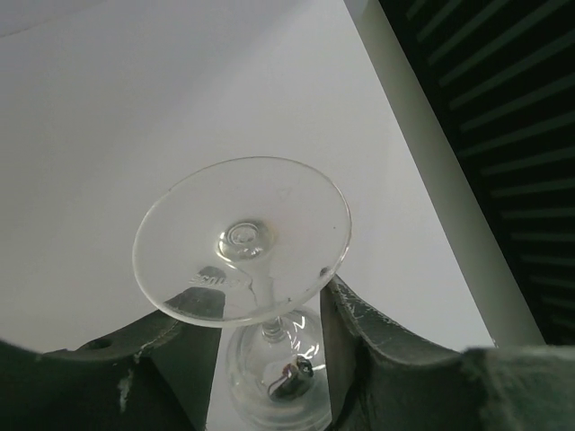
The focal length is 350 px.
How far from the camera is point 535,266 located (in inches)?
76.60

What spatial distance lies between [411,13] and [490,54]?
1.878 feet

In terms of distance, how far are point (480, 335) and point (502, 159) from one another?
4.620 feet

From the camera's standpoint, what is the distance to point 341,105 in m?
0.682

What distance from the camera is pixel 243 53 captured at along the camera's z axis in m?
0.650

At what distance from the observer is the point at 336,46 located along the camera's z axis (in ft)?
2.220

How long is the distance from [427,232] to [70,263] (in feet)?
2.192

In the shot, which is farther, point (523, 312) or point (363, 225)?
point (523, 312)

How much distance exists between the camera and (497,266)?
6.863ft

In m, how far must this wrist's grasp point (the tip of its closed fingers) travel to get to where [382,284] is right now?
0.593

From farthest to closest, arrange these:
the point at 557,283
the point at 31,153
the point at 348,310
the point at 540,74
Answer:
the point at 557,283 > the point at 540,74 > the point at 31,153 > the point at 348,310

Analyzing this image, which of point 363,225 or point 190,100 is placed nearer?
point 190,100

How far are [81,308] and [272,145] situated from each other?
17.11 inches

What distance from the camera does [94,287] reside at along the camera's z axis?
584 mm

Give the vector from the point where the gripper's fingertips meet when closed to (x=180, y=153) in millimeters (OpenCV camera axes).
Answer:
(-193, -141, 478)

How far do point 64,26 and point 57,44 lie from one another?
0.112ft

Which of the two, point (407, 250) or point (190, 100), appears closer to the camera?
point (190, 100)

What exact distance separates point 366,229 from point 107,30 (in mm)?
597

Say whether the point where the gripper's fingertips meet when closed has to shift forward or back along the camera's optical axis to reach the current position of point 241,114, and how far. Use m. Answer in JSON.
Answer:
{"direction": "forward", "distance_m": 0.500}

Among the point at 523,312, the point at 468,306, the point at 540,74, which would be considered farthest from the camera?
the point at 523,312

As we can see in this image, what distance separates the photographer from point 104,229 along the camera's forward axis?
594 millimetres

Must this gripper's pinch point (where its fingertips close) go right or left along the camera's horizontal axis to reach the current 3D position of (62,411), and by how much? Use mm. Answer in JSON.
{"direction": "left", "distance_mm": 23}

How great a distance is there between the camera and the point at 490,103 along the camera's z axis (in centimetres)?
174.3

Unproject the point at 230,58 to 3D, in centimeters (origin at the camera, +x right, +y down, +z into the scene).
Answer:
(-11.5, -29.7, 64.6)

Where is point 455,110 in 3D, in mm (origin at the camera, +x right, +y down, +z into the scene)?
(934, -617, 1986)

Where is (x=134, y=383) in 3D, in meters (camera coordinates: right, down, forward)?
(-0.027, 0.029, 0.060)

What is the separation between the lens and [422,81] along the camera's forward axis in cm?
205.8
